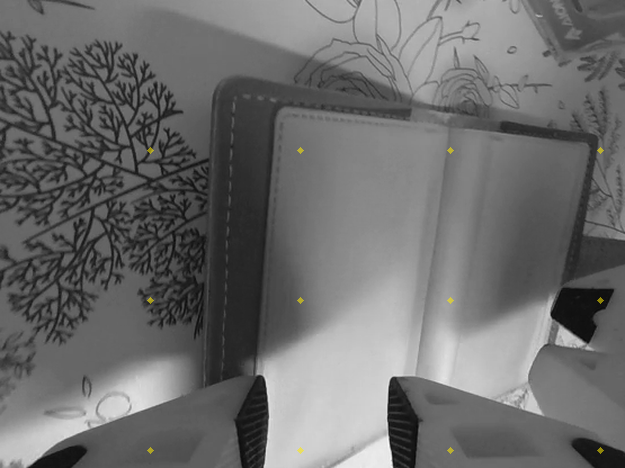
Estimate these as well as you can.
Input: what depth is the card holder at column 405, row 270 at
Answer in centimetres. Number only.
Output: 12.3
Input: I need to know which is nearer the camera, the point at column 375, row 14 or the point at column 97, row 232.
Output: point at column 97, row 232
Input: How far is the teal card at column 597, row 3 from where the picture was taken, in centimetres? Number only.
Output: 13.0
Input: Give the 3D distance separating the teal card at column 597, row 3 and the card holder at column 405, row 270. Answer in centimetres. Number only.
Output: 10.0
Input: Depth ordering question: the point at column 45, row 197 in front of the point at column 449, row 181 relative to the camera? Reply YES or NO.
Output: YES
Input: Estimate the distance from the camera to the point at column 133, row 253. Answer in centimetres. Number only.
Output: 9.5
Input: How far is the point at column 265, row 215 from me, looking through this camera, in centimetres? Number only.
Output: 9.2
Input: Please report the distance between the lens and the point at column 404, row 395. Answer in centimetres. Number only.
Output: 7.9
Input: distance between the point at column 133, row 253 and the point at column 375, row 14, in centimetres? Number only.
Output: 8.3
